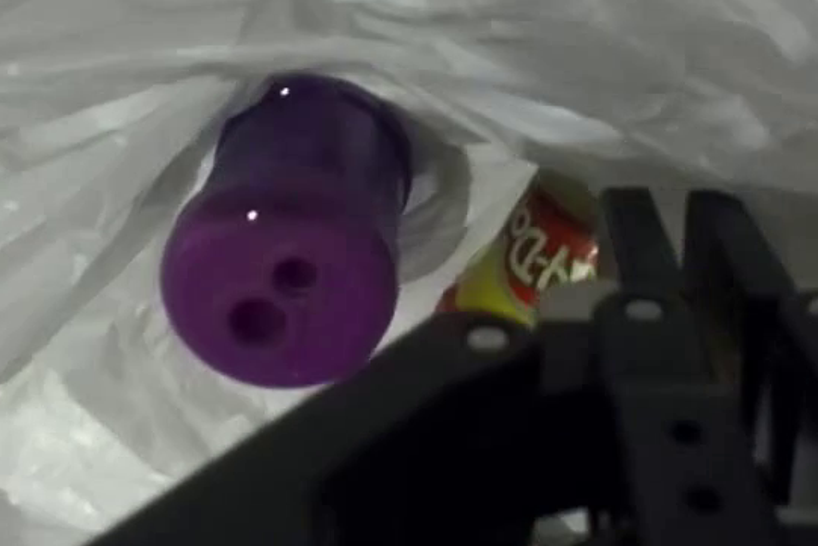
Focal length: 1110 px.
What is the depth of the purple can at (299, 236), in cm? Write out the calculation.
True span: about 4.1 cm
Edge pixels: (202, 187), (398, 286)
Span in pixels = sqrt((398 - 202)^2 + (286 - 187)^2) = 220 px
Depth = focal length * true span / span in pixels = 1110 * 4.1 / 220 = 20.7 cm
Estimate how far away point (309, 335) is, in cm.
21.2
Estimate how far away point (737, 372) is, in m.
0.142
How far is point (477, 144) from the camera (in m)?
0.253
